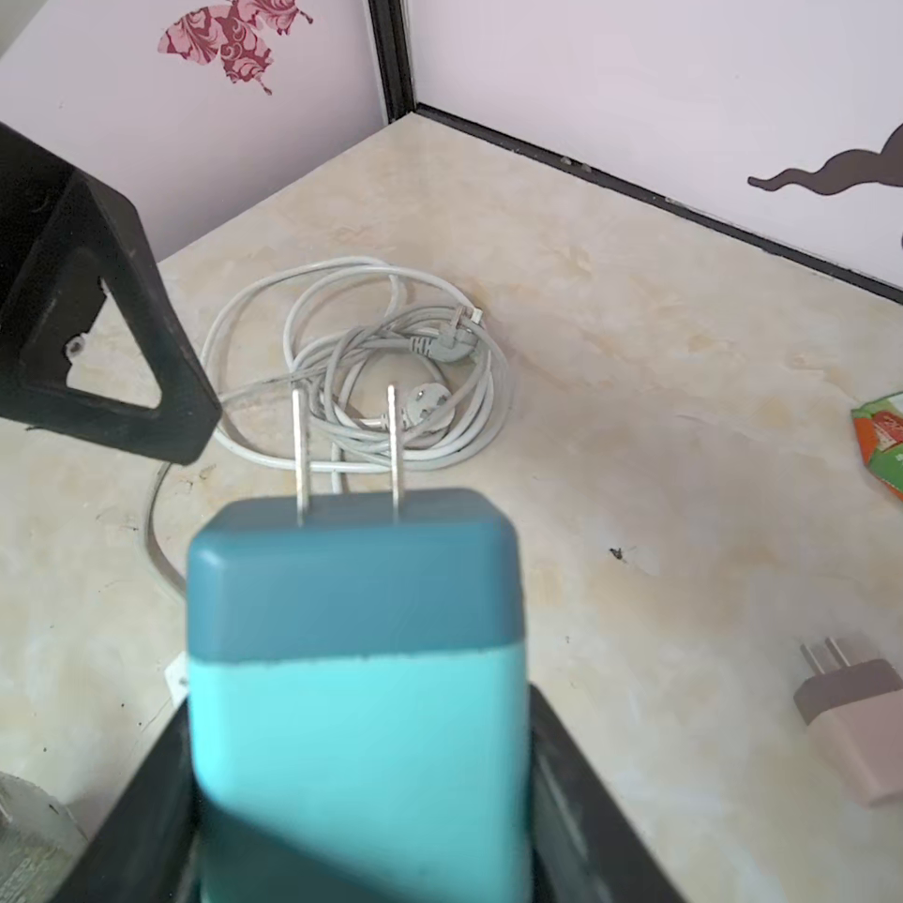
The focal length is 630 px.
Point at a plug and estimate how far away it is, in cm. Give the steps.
Location: (356, 703)
Edge pixels: (190, 728), (527, 707)
Apparent size = √((527 − 190)² + (728 − 707)²) = 338 px
Actual size ≈ 4.0 cm
Distance from the camera = focal length × actual size / apparent size = 630 × 4.0 / 338 = 7.5 cm
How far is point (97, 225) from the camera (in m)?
0.163
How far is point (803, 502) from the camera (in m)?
0.377
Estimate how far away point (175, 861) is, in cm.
7.0
